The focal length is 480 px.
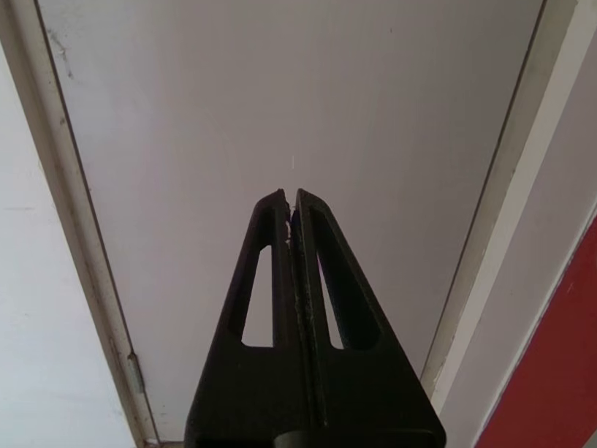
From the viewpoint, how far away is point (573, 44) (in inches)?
20.53

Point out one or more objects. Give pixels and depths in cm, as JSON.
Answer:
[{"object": "plain white panel", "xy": [291, 66], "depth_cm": 52.4}]

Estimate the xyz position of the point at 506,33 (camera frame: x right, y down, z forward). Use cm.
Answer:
(21.9, -20.1, 52.6)

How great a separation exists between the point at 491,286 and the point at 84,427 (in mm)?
789

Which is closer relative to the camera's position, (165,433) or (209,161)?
(209,161)

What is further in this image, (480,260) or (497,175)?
(480,260)

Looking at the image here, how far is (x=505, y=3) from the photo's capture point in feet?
1.663

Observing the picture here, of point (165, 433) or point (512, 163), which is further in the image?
point (165, 433)

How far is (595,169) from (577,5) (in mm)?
189

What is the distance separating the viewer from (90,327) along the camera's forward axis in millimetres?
714

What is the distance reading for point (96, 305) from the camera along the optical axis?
71.3 centimetres

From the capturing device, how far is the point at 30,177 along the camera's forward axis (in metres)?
0.546

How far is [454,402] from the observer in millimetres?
883

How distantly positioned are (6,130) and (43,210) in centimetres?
11.4

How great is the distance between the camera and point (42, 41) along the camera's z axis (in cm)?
48.0

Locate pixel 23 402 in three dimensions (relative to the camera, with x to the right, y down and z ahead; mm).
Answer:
(-516, 336, 835)

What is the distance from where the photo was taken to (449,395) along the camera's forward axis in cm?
87.0

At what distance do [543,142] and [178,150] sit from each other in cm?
42.7
